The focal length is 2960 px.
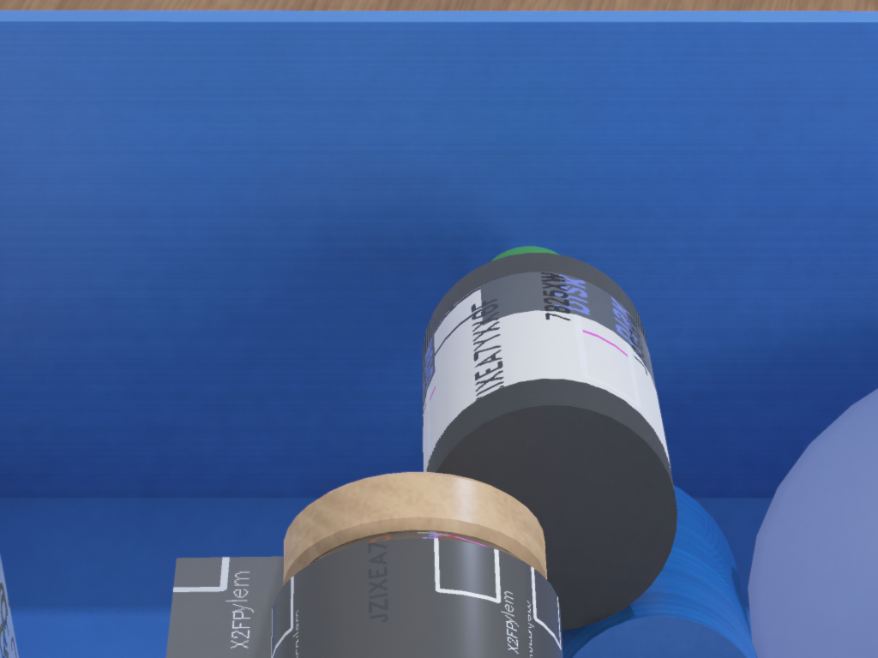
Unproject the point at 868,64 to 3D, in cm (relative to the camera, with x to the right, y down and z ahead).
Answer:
(12.0, -7.4, 82.8)

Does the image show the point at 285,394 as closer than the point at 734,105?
No

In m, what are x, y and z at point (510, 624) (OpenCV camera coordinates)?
(0.015, 0.062, 0.623)

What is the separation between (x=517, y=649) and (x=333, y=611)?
0.040m

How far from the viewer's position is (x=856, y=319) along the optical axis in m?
0.877

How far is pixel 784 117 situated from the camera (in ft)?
2.747

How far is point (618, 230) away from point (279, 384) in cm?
11.4

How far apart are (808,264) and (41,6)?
173.8 centimetres

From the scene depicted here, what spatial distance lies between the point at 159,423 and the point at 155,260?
0.059 m

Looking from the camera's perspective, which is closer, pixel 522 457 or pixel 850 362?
pixel 522 457

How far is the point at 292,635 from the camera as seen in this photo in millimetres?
630

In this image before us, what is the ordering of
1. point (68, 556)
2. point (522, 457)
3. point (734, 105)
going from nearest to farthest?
point (522, 457)
point (734, 105)
point (68, 556)

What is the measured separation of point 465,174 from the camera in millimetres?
847

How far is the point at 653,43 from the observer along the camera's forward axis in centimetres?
82.3

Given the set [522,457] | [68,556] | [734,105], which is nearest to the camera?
[522,457]

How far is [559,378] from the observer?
70.1 cm

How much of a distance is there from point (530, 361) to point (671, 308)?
0.171 metres

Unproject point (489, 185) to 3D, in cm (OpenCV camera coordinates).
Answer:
(1.4, -4.1, 84.9)

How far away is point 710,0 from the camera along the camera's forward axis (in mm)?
2539

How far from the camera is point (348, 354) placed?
0.883 m

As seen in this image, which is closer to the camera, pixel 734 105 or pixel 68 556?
pixel 734 105

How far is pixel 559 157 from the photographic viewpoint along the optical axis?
0.844 meters

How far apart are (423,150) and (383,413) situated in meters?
0.094
